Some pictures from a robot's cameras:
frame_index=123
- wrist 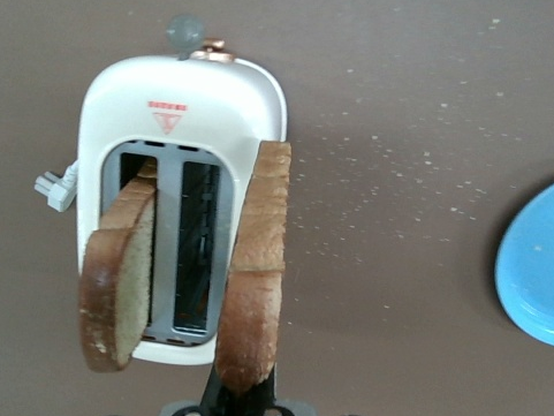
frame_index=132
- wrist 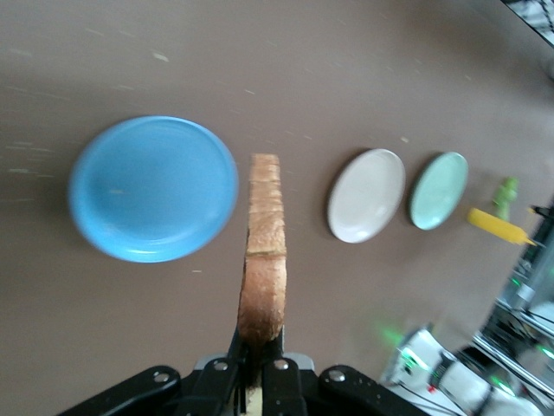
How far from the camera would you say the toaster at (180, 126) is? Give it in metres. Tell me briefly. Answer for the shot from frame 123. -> Roughly 0.275 m.
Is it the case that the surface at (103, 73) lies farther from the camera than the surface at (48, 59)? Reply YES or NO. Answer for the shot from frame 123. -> NO
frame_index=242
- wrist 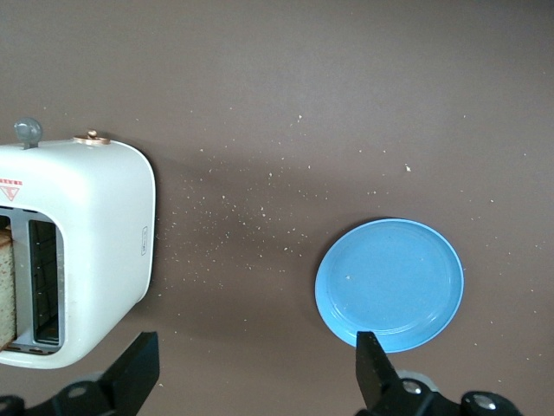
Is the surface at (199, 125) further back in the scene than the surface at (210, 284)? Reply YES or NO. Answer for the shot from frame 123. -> NO
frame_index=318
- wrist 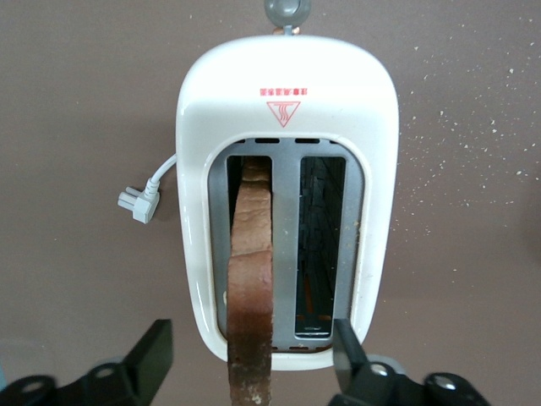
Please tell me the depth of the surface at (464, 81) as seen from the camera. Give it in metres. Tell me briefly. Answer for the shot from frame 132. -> Maybe 0.724 m.
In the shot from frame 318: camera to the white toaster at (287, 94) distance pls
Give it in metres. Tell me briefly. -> About 0.165 m.
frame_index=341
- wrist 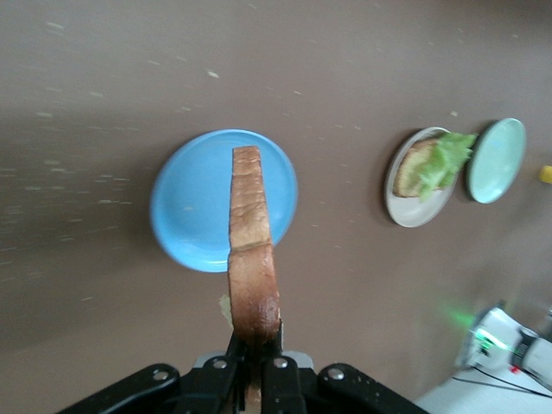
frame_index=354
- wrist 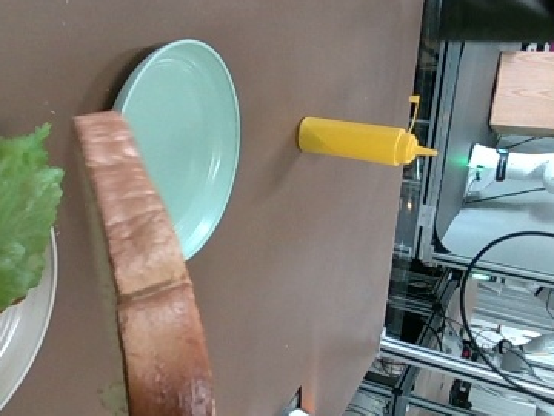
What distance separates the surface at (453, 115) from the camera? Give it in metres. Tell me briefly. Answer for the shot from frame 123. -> I'd estimate 0.423 m.
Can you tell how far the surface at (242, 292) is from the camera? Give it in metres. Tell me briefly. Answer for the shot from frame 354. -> Estimated at 0.756 m.
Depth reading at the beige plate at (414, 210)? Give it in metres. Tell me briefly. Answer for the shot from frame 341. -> That's 0.683 m.
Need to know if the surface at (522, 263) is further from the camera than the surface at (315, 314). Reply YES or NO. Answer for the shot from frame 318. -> YES
